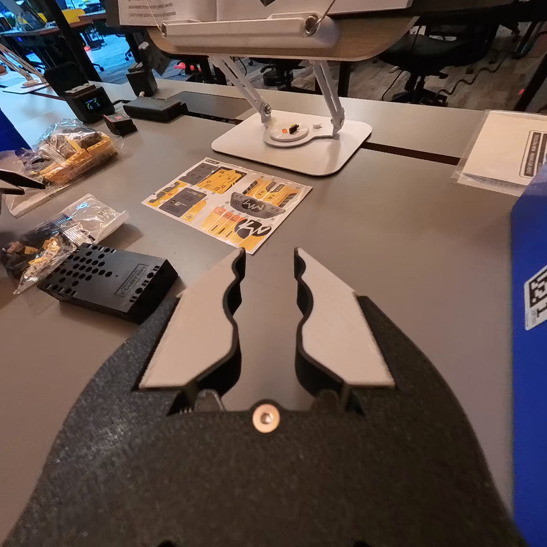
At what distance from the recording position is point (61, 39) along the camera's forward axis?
2923 millimetres

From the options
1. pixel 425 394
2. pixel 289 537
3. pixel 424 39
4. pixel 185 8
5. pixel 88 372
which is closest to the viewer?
pixel 289 537

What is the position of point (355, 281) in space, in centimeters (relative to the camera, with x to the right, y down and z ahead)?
(7.2, 0.7, 20.2)

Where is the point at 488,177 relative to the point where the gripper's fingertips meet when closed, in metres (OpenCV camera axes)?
(0.246, -0.096, 0.110)

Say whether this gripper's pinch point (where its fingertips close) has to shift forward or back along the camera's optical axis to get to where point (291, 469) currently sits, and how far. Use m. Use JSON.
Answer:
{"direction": "back", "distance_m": 0.108}

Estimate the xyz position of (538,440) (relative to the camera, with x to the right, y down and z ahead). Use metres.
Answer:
(0.130, 0.082, 0.113)

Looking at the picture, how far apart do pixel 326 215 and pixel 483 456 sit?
0.232 m

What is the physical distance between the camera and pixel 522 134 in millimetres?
308

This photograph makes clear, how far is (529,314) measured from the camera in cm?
15.0

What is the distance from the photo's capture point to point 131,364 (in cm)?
6.8

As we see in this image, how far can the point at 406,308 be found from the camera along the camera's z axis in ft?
0.596

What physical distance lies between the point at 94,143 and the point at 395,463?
0.526 m

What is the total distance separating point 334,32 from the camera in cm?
18.3

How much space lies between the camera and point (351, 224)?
24.4 cm

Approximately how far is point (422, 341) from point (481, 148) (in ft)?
0.980

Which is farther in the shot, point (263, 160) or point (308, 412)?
point (263, 160)

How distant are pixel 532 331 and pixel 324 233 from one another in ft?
0.540

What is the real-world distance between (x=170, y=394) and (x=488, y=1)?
0.861ft

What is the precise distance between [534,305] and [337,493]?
19.0cm

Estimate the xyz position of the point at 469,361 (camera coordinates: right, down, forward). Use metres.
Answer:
(0.132, 0.059, 0.155)

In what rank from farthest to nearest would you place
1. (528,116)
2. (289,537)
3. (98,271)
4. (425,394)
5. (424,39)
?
(424,39) > (528,116) > (98,271) > (425,394) > (289,537)

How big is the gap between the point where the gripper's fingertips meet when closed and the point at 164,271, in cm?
11.3

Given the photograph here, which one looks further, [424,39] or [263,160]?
[424,39]

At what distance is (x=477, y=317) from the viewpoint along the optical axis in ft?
0.561

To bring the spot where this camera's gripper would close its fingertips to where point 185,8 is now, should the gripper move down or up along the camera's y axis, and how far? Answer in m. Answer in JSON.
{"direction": "up", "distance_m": 0.270}

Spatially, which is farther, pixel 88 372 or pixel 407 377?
pixel 88 372

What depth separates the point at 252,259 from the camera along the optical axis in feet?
0.753
